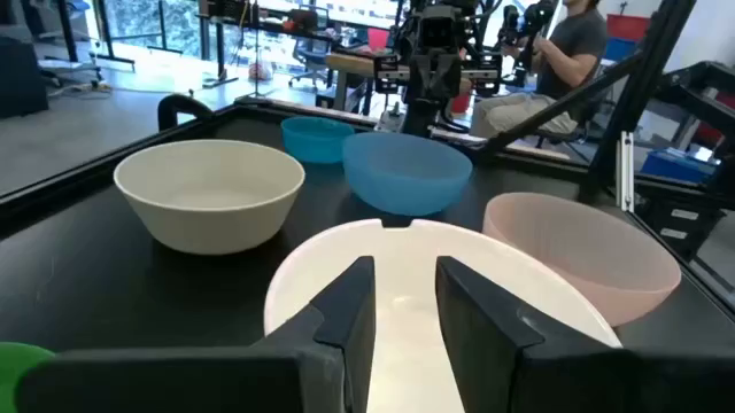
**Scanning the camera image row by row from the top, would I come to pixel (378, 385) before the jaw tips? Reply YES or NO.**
NO

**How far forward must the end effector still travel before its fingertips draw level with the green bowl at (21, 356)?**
5.7 centimetres

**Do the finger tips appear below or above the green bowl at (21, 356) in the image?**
above

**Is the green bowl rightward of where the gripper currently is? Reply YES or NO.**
NO

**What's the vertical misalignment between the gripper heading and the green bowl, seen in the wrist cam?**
down: 8.2 centimetres

